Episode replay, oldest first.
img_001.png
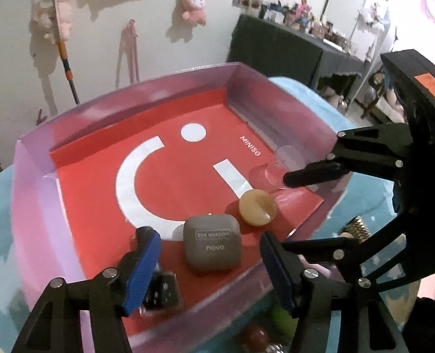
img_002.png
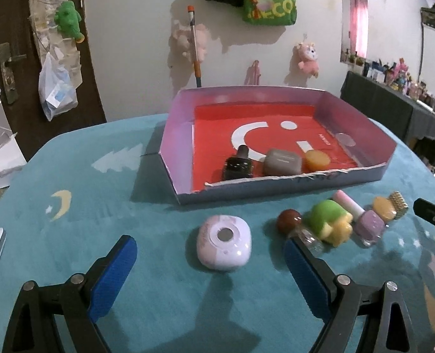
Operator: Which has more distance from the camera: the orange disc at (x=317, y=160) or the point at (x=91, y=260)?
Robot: orange disc at (x=317, y=160)
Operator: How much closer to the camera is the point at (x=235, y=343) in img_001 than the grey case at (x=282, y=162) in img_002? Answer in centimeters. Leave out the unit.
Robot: 11.1
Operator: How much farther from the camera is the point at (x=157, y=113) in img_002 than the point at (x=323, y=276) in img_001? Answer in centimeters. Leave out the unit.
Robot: 119.9
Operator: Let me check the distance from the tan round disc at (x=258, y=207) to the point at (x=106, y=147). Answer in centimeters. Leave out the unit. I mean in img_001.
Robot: 18.7
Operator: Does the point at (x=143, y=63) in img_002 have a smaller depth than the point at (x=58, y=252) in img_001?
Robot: no
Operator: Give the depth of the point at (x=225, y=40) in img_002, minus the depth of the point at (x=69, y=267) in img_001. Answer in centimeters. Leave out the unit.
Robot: 86.7
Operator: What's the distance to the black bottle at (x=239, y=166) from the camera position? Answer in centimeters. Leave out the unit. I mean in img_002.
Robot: 22.0
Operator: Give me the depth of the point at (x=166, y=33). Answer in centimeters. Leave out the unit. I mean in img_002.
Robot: 92.6
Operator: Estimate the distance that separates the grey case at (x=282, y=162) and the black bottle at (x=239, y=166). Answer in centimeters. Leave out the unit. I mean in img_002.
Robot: 5.6
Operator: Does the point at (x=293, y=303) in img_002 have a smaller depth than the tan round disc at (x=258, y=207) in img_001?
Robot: yes
